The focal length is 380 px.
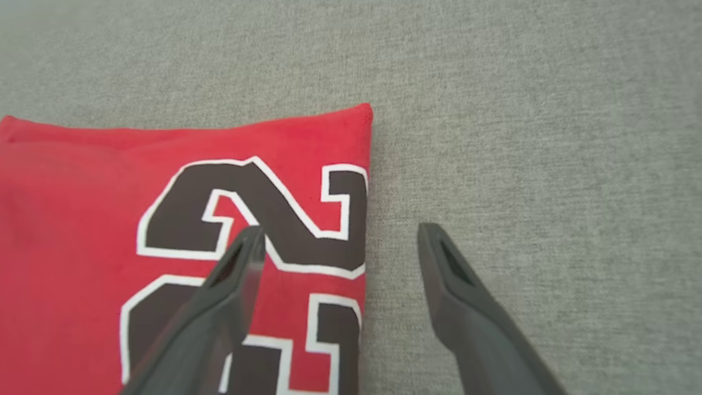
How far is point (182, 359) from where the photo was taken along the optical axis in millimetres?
66

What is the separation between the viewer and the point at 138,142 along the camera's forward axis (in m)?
0.170

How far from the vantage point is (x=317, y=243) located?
0.393 ft

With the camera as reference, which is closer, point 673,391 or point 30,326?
point 673,391

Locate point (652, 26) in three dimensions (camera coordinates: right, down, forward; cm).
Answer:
(12.1, -6.9, 15.8)

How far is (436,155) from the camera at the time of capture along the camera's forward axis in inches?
6.02

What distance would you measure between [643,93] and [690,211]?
4.8 cm

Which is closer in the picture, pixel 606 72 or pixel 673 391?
pixel 673 391

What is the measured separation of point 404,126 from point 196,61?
13.0 centimetres

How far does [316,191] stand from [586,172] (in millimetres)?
95

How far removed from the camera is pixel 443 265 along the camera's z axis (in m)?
0.091

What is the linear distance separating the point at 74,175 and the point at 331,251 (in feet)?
0.378

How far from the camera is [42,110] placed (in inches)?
9.01

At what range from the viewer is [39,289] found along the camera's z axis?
0.139 metres

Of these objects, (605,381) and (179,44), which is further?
(179,44)

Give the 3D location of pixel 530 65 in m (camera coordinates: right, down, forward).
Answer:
(0.073, -0.054, 0.162)

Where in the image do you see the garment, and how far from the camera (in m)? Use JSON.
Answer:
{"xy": [26, 262], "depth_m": 0.145}

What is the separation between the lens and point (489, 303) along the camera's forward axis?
0.081m
